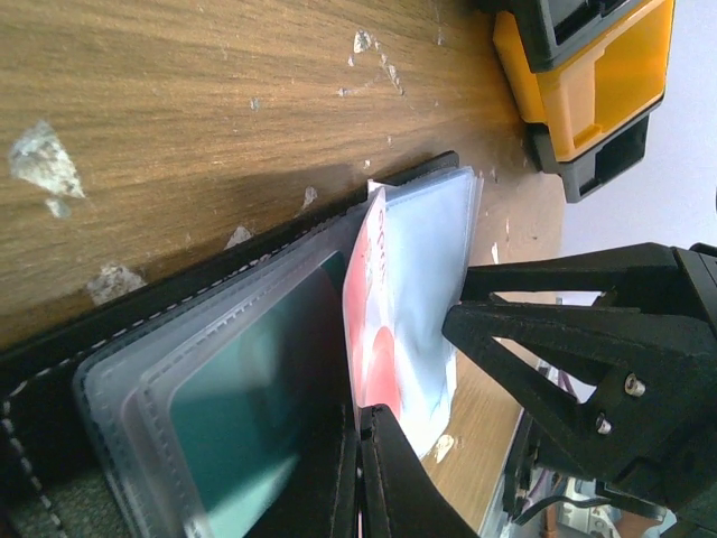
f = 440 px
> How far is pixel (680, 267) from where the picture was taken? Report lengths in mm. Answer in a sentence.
The distance from the camera to pixel (680, 267) is 160 millimeters.
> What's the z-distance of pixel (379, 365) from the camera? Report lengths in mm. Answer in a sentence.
The depth of pixel (379, 365) is 115 millimeters.
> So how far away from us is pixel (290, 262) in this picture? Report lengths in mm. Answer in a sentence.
Along the camera's viewing axis, pixel (290, 262) is 89 millimeters out.
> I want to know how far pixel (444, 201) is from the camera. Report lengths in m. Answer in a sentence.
Pixel (444, 201) lies at roughly 0.141 meters from the camera.
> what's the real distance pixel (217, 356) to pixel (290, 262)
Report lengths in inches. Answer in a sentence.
As the crow flies, pixel (217, 356) to pixel (290, 262) is 1.0 inches.
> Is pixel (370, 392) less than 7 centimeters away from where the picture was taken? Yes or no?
no
